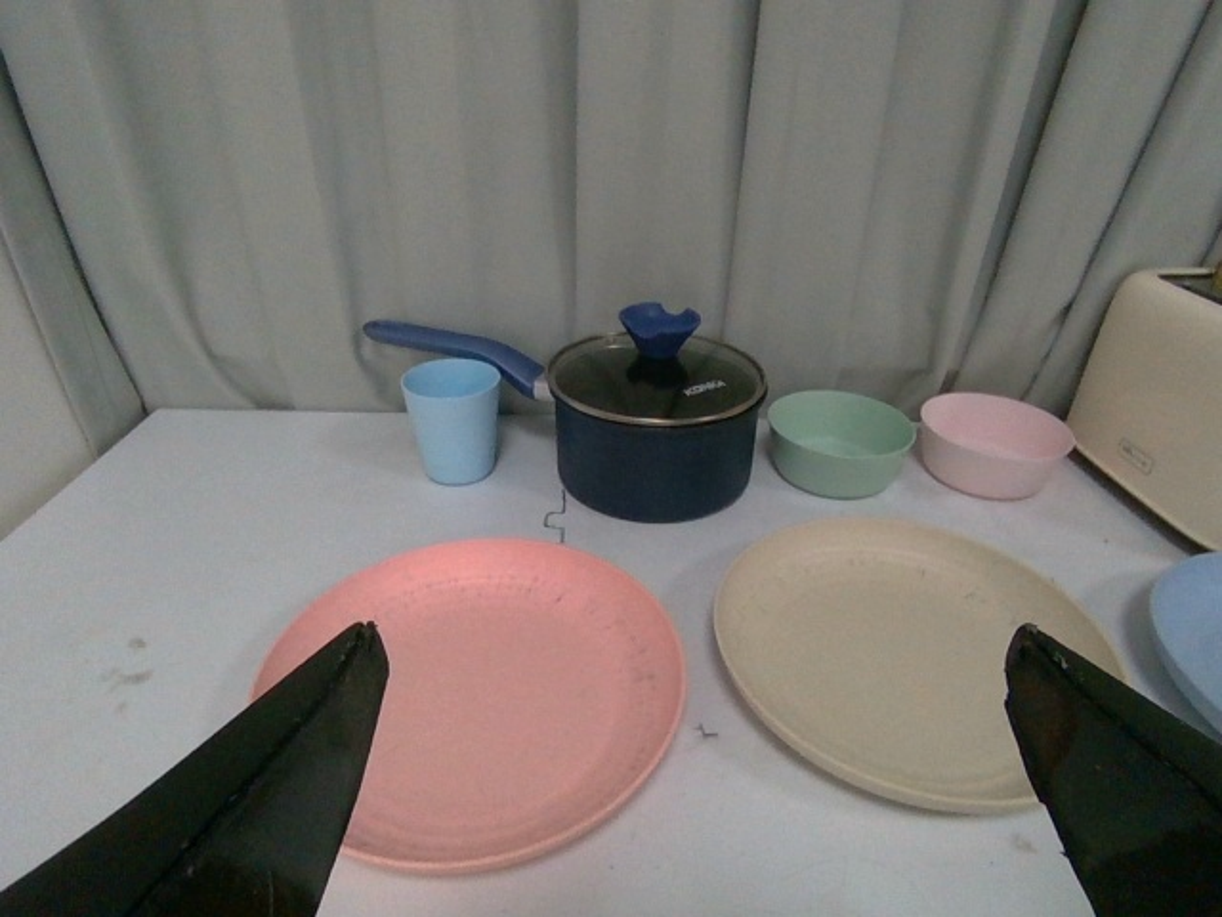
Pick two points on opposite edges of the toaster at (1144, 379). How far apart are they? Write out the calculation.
Real size ≈ 18.4 cm
Edges: (1144, 272), (1144, 505)
Size in the image = 505 − 272 = 233 px
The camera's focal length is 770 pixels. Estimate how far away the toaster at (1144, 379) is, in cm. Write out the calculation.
Depth = focal length × real size ÷ size in the image = 770 × 18.4 ÷ 233 = 60.8 cm
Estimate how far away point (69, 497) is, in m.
0.59
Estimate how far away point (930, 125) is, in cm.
56.5
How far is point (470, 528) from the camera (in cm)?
56.6
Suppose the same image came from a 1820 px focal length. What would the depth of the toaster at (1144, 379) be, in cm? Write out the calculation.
Depth = focal length × real size ÷ size in the image = 1820 × 18.4 ÷ 233 = 143.7 cm
